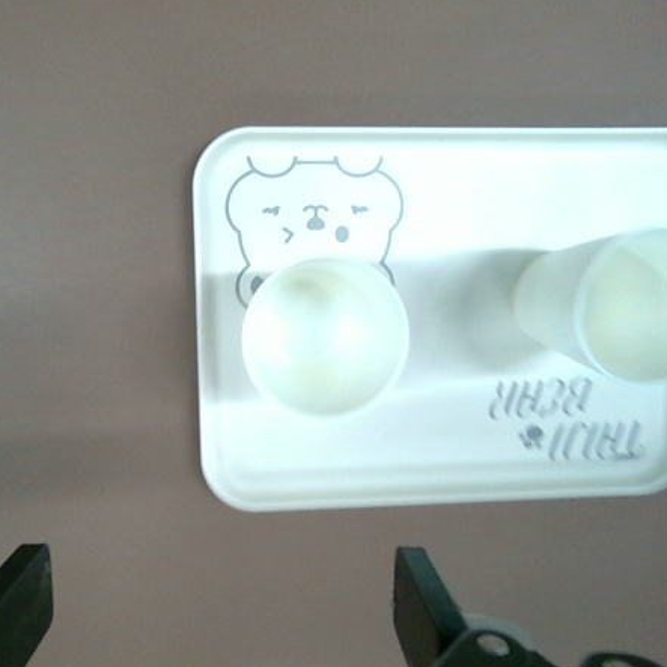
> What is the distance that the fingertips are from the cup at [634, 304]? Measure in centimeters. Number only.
27.8
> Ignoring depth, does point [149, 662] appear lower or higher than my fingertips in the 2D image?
lower
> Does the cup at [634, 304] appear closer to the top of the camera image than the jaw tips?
yes
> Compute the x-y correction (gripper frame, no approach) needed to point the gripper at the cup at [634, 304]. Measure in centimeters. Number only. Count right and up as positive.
(21.5, 7.7)
